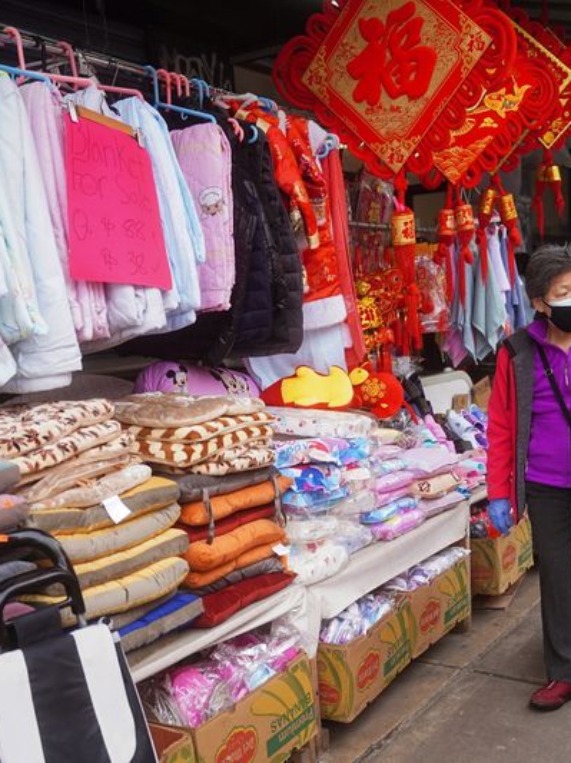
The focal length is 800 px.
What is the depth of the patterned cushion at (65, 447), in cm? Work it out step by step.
Opposite edges: (19, 468), (120, 424)
Real size ≈ 33.0 cm
Size in the image = √((120 − 19)² + (468 − 424)²) = 110 px
Distance = focal length × real size ÷ size in the image = 800 × 33.0 ÷ 110 = 240.0 cm
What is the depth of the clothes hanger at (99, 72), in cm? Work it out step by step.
Opposite edges: (41, 60), (143, 92)
Real size ≈ 37.6 cm
Size in the image = √((143 − 41)² + (92 − 60)²) = 107 px
Distance = focal length × real size ÷ size in the image = 800 × 37.6 ÷ 107 = 281.1 cm
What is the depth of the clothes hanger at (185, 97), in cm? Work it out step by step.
Opposite edges: (151, 99), (213, 99)
Real size ≈ 24.3 cm
Size in the image = 213 − 151 = 62 px
Distance = focal length × real size ÷ size in the image = 800 × 24.3 ÷ 62 = 313.5 cm
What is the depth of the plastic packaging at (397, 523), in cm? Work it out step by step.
Opposite edges: (373, 536), (424, 513)
Real size ≈ 25.2 cm
Size in the image = √((424 − 373)² + (536 − 513)²) = 56 px
Distance = focal length × real size ÷ size in the image = 800 × 25.2 ÷ 56 = 360.0 cm
